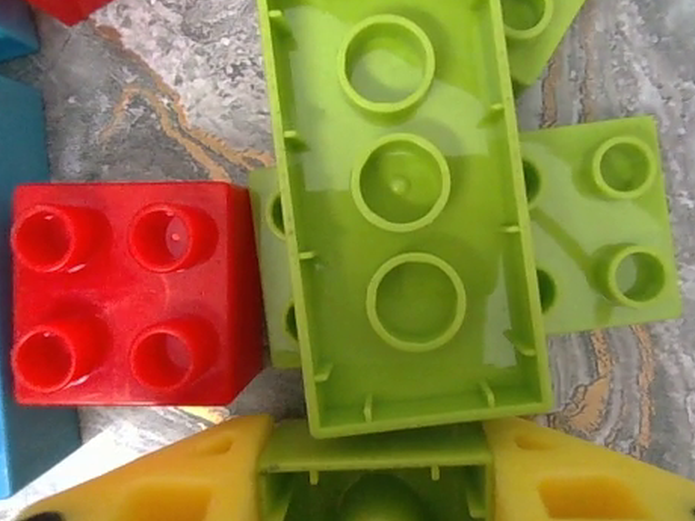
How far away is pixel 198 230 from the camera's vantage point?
0.080 meters

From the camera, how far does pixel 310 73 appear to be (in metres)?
0.082

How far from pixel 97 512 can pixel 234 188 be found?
1.72 inches

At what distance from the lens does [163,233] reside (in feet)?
0.275

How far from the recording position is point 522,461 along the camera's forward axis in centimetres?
7.4

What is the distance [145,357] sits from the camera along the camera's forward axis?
0.083m

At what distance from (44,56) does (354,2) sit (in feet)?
0.191

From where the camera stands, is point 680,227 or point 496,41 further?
point 680,227

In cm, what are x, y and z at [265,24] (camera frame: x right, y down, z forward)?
(-1.1, -3.1, 7.6)

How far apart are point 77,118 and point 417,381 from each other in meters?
0.073

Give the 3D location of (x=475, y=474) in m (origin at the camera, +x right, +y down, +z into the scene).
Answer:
(0.018, 0.029, 0.082)

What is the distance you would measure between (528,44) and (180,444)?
7.7 cm

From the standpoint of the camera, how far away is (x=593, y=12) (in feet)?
0.313

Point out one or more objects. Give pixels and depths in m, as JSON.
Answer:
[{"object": "lime green lego", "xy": [405, 183], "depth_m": 0.082}, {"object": "red square brick", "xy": [133, 290], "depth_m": 0.084}]

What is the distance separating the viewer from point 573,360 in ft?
0.325

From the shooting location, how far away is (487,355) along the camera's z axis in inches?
3.25
